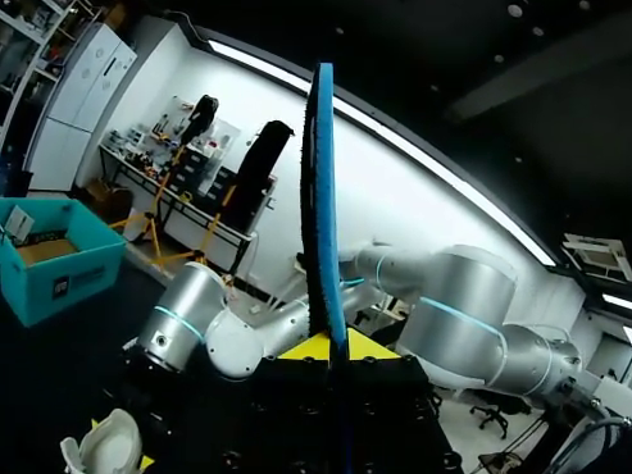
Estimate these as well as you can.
The picture puts point (445, 197) at a depth of 3.3 m.
The picture puts point (490, 17) at a depth of 1.3 m.
From where the picture was taken, point (439, 110) is about 2.7 m away.
Between point (171, 194) and point (408, 187), the one closer to the camera is point (171, 194).
The camera's distance to point (230, 167) comes out to 3.1 m.
Judging by eye, point (192, 160) is 2.7 m from the camera.
